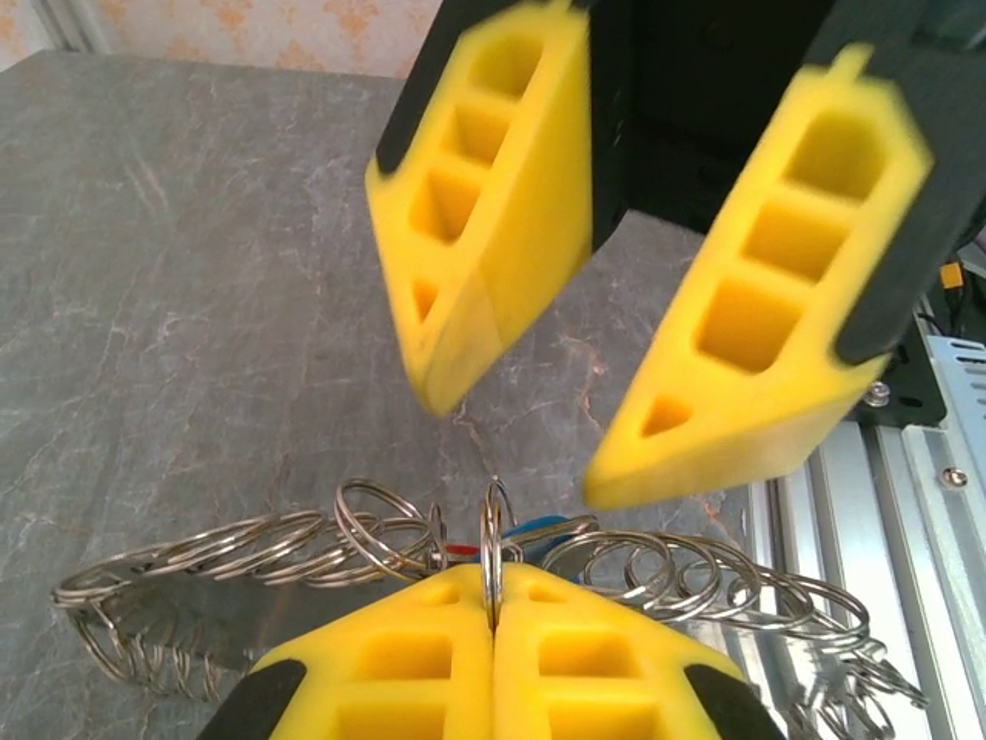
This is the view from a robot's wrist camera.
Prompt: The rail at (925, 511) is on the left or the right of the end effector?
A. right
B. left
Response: A

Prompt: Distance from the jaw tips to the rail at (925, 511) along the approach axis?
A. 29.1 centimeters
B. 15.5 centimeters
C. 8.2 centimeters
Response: B

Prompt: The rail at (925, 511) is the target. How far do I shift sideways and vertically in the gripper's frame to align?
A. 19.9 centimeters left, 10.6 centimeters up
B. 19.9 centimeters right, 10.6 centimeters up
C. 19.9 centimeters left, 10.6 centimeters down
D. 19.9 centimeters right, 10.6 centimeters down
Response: D

